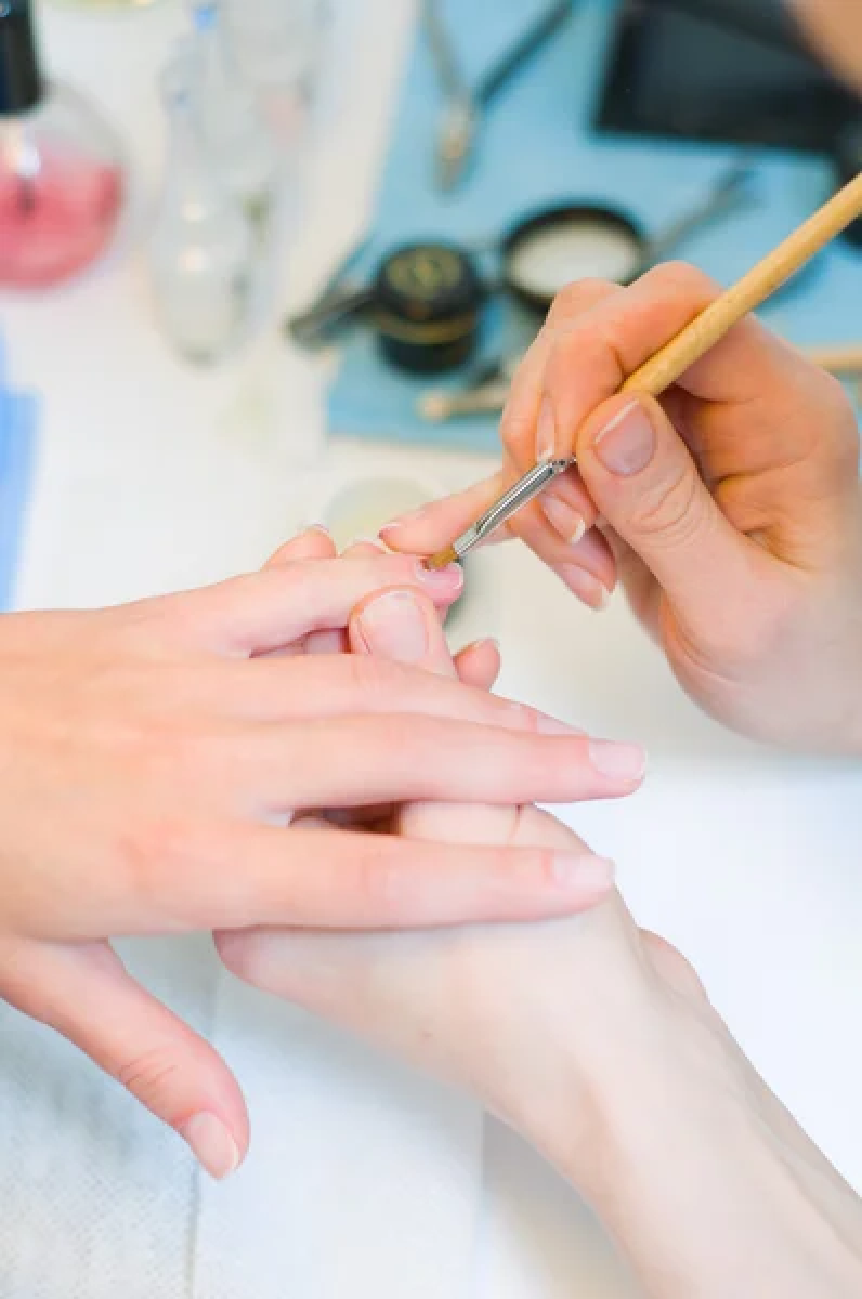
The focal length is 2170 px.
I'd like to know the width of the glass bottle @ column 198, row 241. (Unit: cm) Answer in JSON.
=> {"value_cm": 3.3}
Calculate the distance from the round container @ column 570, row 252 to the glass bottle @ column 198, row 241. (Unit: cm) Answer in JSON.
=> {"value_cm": 12.1}
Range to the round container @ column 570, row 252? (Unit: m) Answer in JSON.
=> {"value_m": 0.710}
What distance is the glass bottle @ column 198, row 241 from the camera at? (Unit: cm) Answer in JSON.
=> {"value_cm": 69.3}
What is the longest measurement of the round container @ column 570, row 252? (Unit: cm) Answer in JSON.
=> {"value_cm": 4.7}
